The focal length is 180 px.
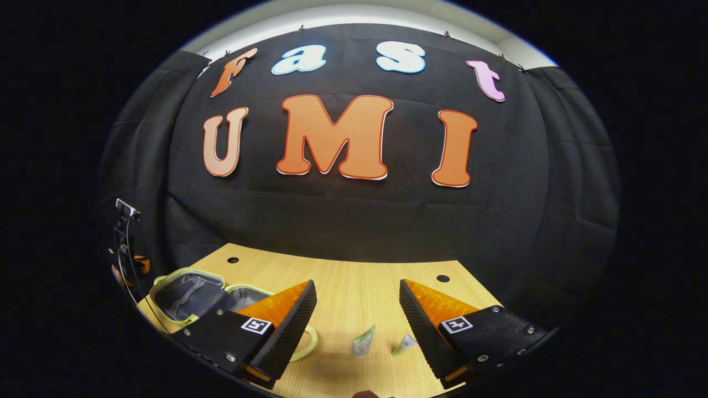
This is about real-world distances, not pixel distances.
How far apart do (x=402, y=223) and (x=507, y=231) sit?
497 millimetres

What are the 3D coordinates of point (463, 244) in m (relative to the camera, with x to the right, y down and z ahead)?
(0.437, 0.124, 0.614)

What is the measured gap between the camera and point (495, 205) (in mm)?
529

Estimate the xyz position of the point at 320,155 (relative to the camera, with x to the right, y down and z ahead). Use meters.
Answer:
(-0.096, -0.206, 0.515)

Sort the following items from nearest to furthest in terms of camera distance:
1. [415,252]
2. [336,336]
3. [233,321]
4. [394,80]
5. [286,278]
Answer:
1. [233,321]
2. [336,336]
3. [394,80]
4. [286,278]
5. [415,252]

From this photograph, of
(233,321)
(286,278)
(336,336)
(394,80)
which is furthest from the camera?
(286,278)

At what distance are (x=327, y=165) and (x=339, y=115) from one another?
0.180 m

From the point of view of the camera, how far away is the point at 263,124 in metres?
0.486

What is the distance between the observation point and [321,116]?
0.466 metres

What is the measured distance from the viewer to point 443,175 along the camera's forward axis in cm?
50.8

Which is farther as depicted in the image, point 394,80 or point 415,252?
point 415,252

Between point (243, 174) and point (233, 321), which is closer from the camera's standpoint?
point (233, 321)

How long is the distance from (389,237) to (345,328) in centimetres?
37.2

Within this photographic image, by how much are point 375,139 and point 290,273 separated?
0.567m

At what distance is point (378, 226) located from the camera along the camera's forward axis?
604 mm

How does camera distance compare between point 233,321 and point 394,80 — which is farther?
point 394,80

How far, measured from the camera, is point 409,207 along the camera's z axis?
56.4 cm

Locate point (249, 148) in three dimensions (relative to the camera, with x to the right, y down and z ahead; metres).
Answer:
(-0.358, -0.266, 0.523)

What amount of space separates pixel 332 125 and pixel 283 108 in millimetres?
185

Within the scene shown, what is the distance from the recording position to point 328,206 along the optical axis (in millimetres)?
585

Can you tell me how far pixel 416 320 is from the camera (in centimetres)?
9.4

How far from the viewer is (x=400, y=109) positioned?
437 mm

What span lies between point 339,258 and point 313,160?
418mm
